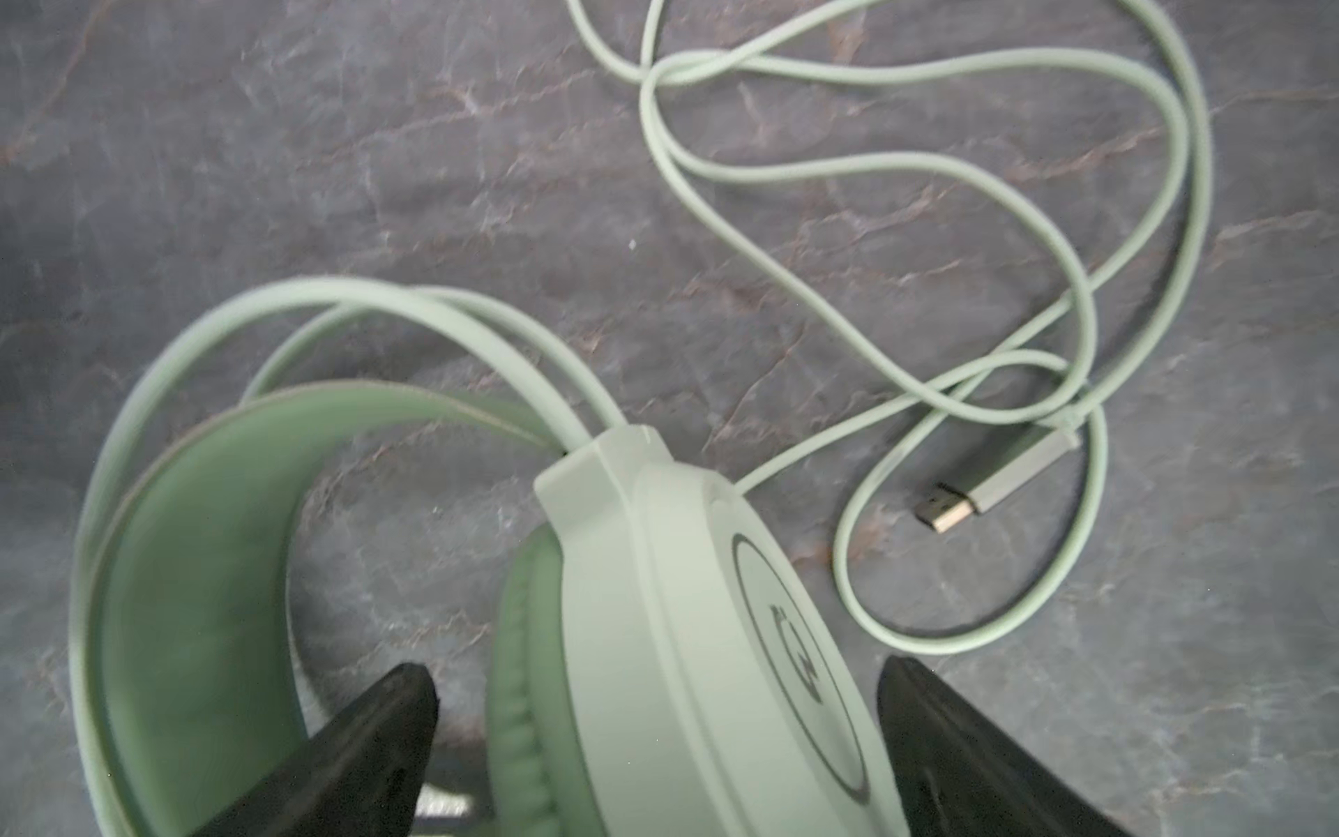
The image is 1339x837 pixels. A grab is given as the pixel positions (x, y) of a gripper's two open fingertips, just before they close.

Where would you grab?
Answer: [[297, 234], [315, 368]]

